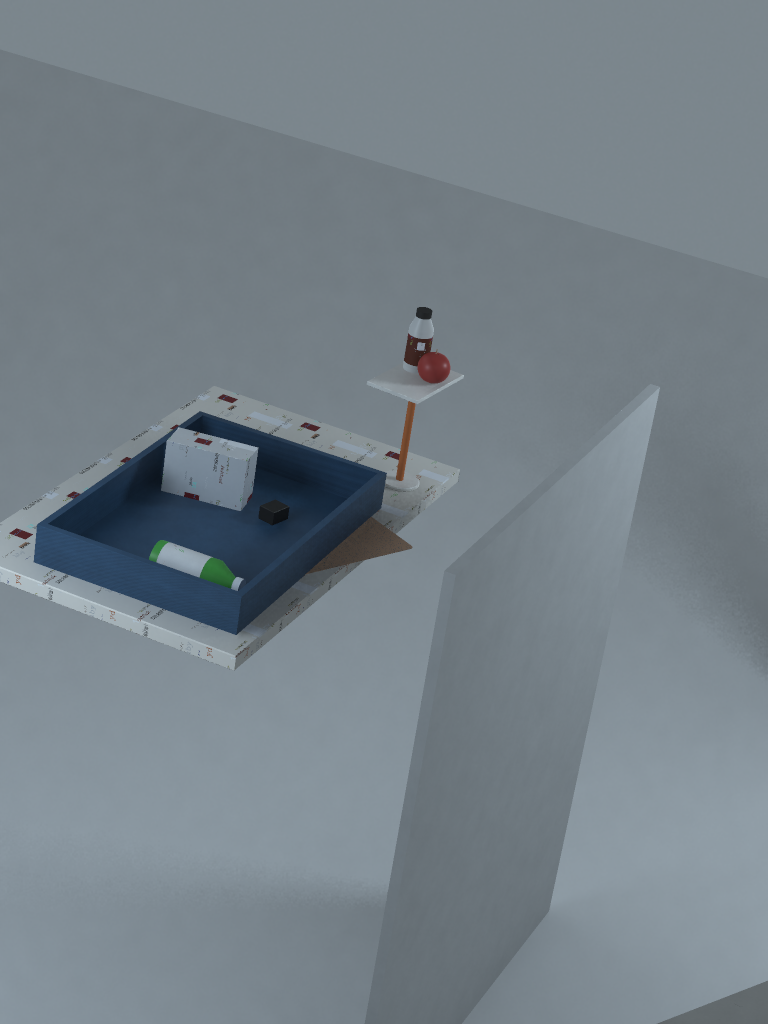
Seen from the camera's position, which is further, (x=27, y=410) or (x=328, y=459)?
(x=27, y=410)

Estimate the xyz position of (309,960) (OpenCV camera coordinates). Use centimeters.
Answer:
(-14.8, 89.2, 499.9)

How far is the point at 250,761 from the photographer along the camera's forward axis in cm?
561.1

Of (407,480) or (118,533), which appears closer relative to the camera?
(118,533)

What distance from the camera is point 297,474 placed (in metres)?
4.795

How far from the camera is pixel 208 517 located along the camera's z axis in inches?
181.84

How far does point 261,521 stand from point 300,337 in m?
3.195

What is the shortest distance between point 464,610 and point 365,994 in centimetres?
120.0

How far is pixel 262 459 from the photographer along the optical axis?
15.800ft

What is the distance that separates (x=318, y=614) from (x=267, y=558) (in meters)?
1.746

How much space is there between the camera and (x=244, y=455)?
462.9 centimetres

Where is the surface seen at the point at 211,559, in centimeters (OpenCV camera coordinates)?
(-29.8, 8.2, 434.0)

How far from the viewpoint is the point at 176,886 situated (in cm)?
515.5

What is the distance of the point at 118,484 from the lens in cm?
457.6

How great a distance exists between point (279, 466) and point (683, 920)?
1358 millimetres

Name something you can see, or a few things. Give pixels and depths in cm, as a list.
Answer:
- box (209, 469): 463.9 cm

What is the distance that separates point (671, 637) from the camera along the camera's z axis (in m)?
6.404

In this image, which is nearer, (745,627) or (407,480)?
(407,480)
